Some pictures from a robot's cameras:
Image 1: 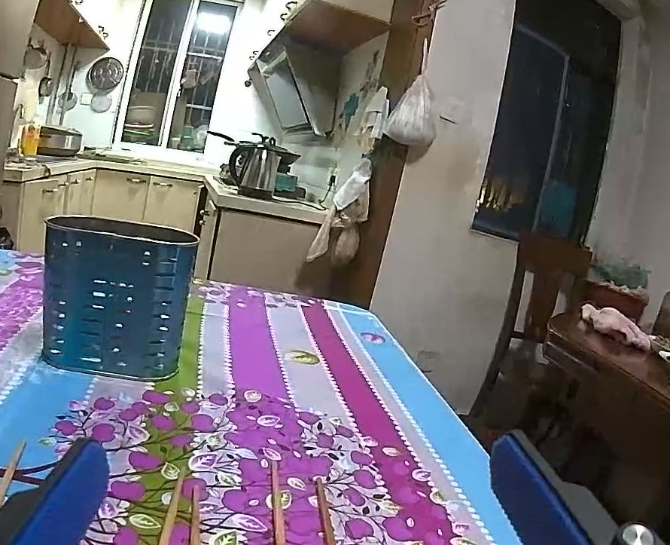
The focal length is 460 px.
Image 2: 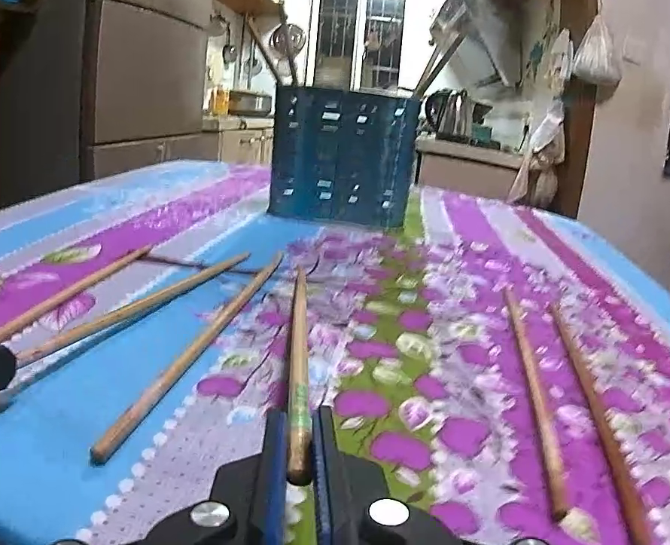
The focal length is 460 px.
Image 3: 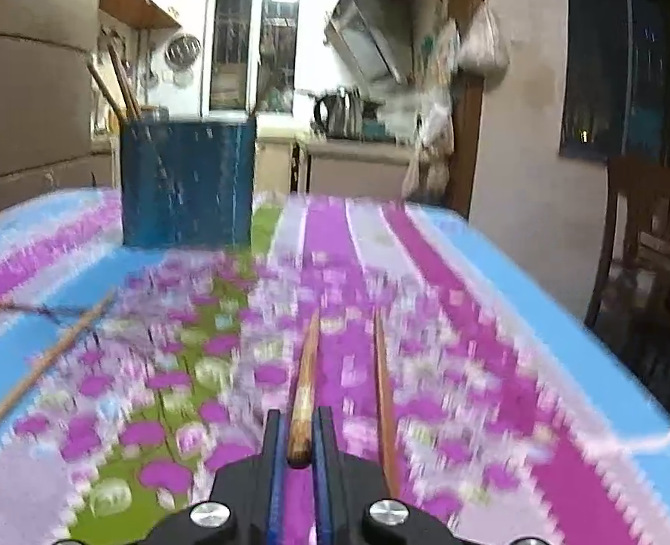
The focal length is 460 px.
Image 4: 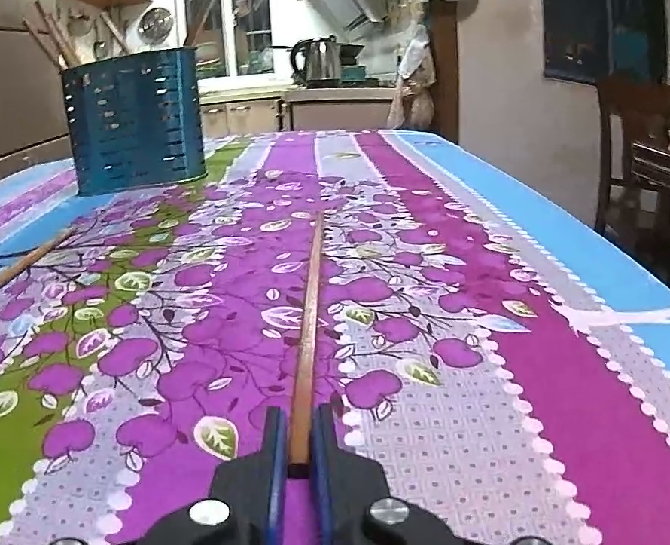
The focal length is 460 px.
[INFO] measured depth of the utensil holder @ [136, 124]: 0.42 meters
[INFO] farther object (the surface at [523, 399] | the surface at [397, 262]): the surface at [397, 262]
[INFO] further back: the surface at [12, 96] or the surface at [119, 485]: the surface at [12, 96]
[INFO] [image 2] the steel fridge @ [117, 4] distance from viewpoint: 0.85 meters
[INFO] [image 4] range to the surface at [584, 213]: 1.74 meters
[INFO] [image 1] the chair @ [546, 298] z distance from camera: 1.94 meters
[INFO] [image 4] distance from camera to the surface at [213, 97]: 3.05 meters
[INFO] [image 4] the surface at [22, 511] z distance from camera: 0.09 meters
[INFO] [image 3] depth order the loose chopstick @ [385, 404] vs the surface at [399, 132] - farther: the surface at [399, 132]
